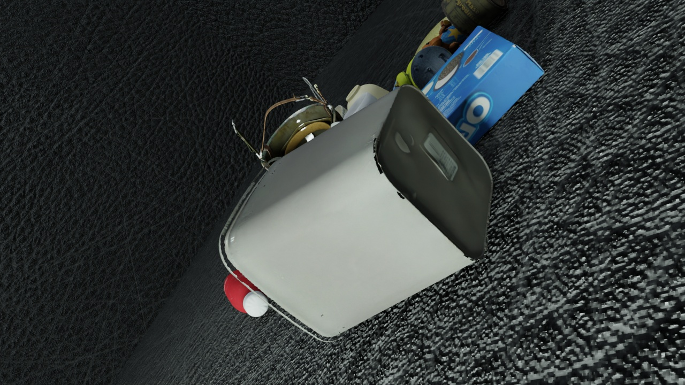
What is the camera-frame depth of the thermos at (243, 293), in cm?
98.5
